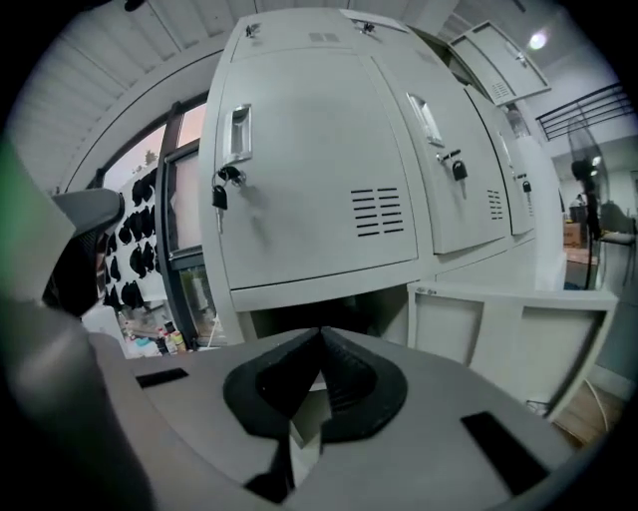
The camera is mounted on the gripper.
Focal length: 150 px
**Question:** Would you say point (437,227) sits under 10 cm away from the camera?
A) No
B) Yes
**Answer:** A) No

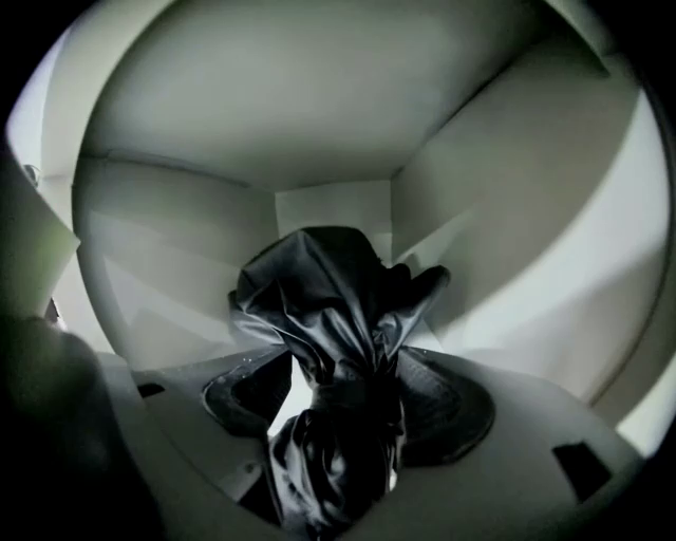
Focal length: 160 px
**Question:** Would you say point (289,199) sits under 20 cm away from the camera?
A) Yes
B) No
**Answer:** B) No

